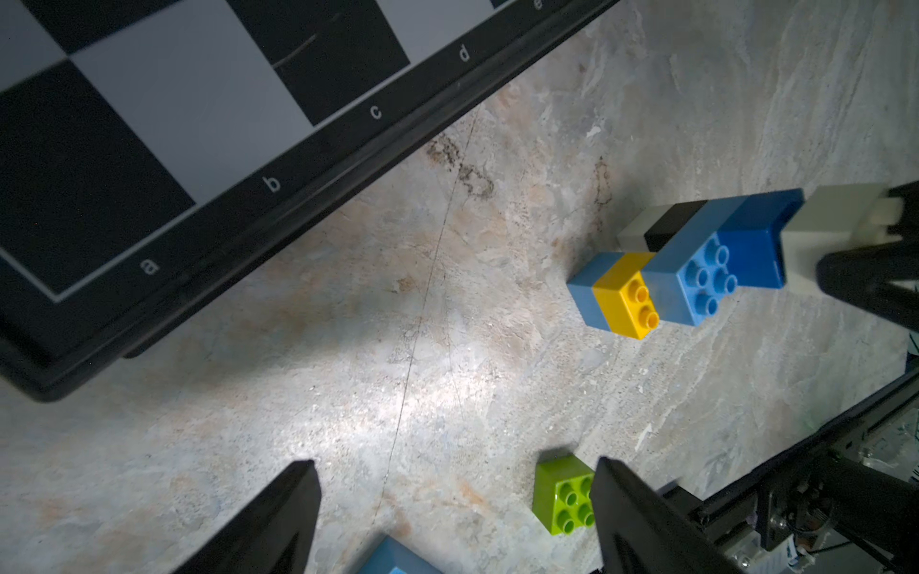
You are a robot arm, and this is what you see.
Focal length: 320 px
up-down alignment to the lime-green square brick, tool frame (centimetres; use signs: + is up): -10.4
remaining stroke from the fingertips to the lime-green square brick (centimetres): 5.3
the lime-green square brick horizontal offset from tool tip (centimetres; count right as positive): 6.4
